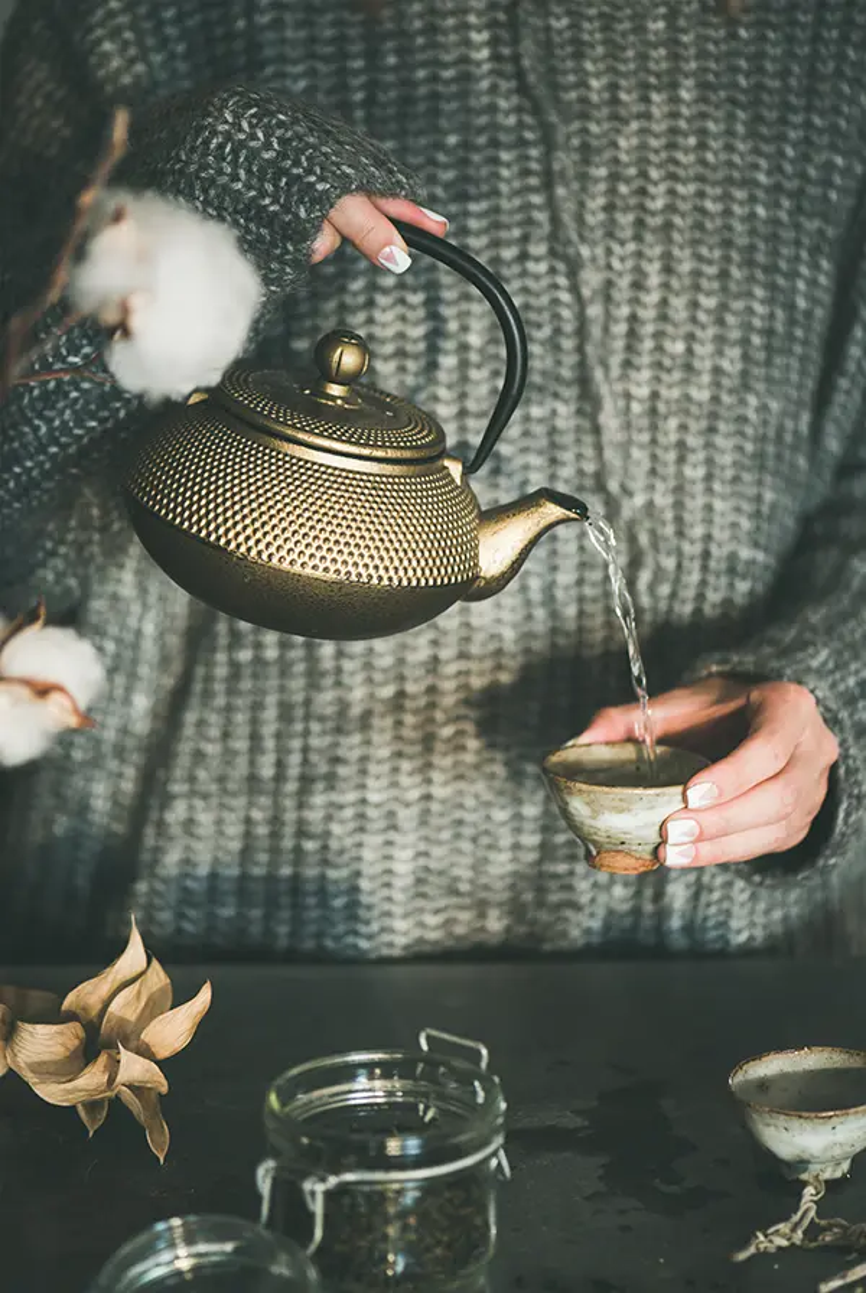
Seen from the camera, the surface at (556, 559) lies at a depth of 48.8 in.
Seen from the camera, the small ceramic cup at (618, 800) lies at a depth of 38.6 in.
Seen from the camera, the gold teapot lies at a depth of 35.5 in.
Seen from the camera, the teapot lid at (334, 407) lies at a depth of 36.6 in.
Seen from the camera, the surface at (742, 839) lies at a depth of 40.8 in.
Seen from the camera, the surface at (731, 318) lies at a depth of 49.1 in.
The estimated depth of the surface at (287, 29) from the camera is 47.1 in.
